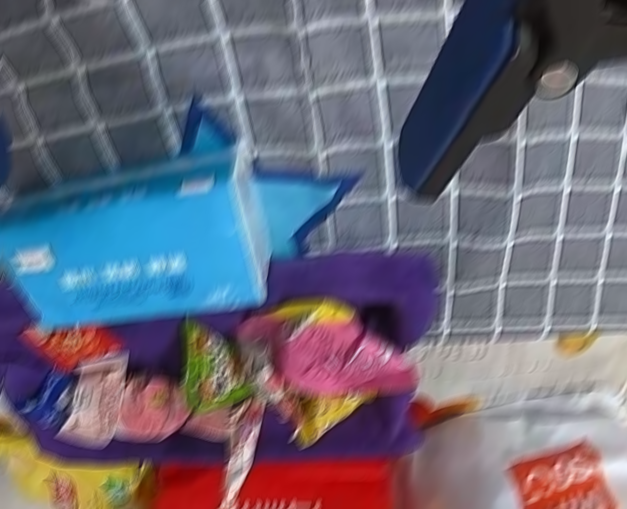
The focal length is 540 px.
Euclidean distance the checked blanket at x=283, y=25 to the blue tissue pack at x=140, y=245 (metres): 0.15
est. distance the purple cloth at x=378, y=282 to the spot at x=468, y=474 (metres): 0.21
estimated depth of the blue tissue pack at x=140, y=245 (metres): 0.29
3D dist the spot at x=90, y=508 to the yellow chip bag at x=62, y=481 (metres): 0.05
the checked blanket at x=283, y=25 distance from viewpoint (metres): 0.27
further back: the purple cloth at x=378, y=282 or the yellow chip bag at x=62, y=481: yellow chip bag
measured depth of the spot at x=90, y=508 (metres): 0.53
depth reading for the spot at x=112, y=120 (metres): 0.30
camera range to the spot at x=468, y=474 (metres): 0.44
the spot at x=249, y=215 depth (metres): 0.31
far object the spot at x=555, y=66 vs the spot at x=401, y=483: spot at x=401, y=483
